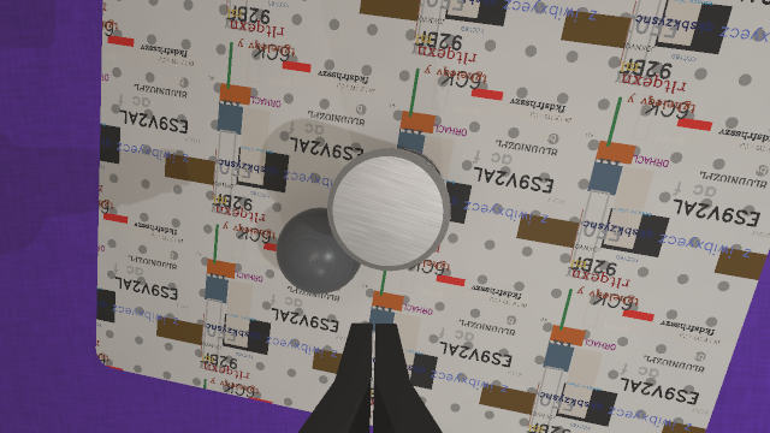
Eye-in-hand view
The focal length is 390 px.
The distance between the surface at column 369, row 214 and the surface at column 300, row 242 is 8.8 cm.
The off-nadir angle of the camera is 12°.
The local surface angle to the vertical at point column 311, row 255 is 81°.
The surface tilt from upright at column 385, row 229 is 90°.
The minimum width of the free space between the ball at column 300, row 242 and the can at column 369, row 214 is 1.0 cm.
